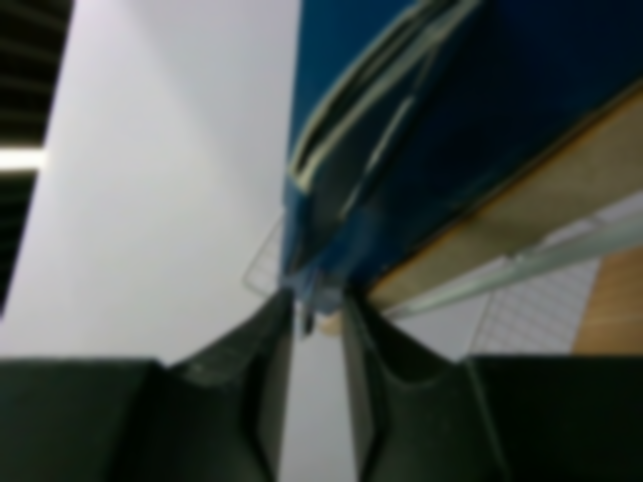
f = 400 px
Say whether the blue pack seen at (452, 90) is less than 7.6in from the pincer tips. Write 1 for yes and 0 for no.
1
